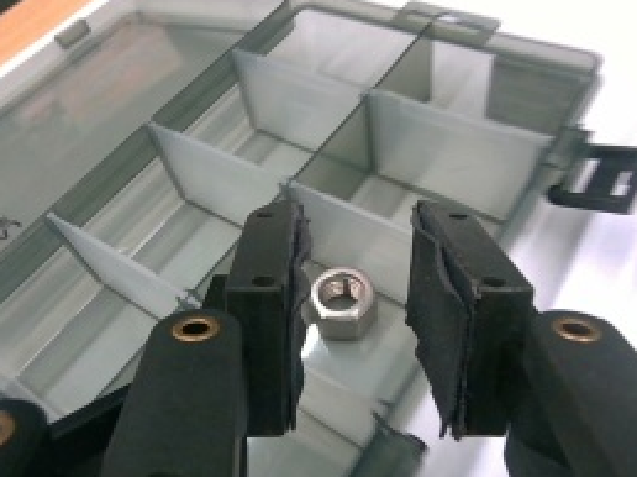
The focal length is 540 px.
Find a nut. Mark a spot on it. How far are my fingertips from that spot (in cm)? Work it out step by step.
Where the fingertips would meet: at (368, 278), depth ≈ 11.2 cm
Nut: at (344, 310), depth ≈ 18.0 cm
Ahead = object depth - fingertip depth = 18.0 - 11.2 = 6.8 cm
Right of the fingertips ≈ -0.2 cm
Down from the fingertips ≈ 1.2 cm
Total distance = sqrt(ahead^2 + right^2 + down^2) = sqrt(6.8^2 + (-0.2)^2 + 1.2^2) = 6.9 cm
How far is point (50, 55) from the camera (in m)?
0.308
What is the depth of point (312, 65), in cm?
25.6
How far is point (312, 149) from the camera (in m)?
0.234
